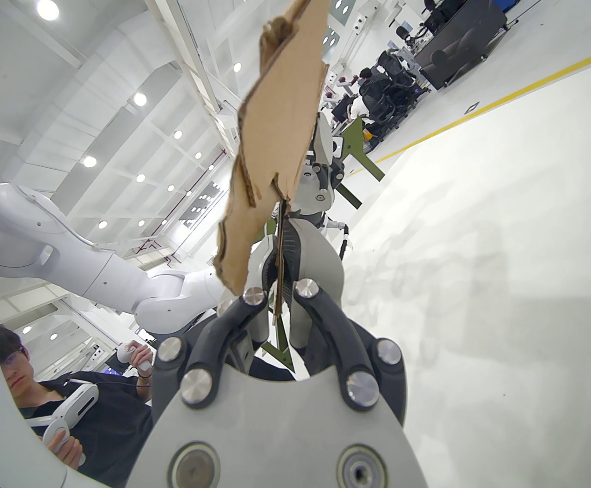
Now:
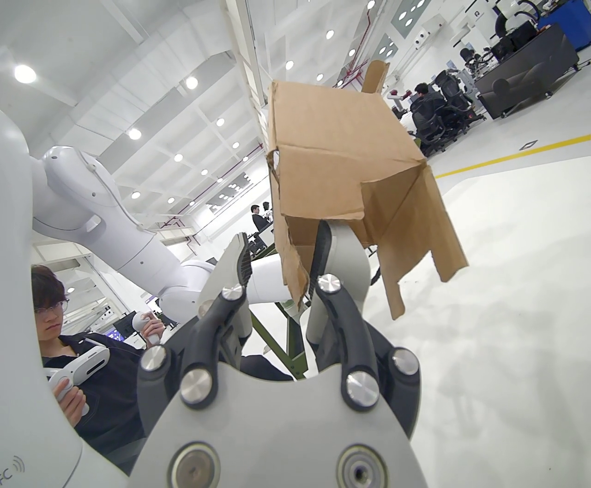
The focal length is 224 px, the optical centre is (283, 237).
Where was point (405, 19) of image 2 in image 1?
[342, 7]
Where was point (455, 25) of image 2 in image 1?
[388, 5]
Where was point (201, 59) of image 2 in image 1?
[145, 74]
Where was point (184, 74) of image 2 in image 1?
[130, 91]
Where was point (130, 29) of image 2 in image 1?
[66, 55]
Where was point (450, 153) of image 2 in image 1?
[404, 128]
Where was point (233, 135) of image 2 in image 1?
[194, 145]
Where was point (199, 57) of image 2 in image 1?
[143, 72]
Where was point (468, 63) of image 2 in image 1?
[405, 40]
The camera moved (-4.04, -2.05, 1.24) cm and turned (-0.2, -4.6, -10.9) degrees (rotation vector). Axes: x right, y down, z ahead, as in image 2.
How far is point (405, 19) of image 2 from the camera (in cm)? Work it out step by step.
Same point in image 1: (342, 7)
Lens distortion: too large to triangulate
Estimated depth ≈ 478.8 cm
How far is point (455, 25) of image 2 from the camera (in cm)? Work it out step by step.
Same point in image 1: (388, 5)
Lens distortion: too large to triangulate
Estimated depth ≈ 368.0 cm
